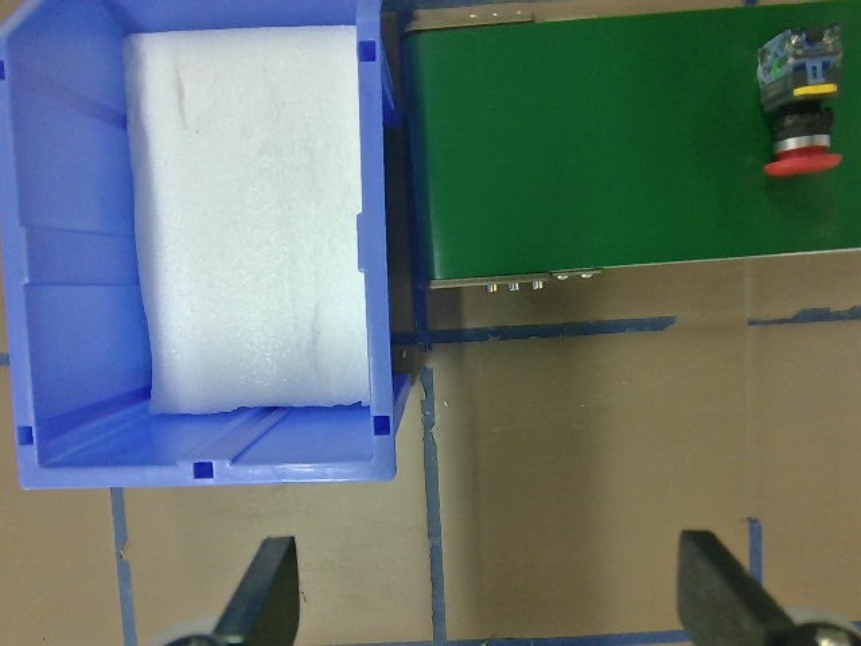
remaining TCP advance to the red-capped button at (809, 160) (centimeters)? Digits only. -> 21.7
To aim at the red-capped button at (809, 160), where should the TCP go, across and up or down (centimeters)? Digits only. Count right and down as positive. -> (20.7, -13.2)
